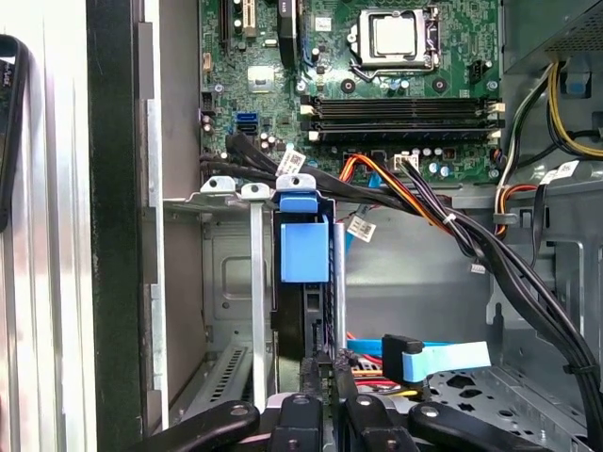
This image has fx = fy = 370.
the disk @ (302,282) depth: 16.3 cm
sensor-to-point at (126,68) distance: 14.5 cm
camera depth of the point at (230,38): 30.1 cm
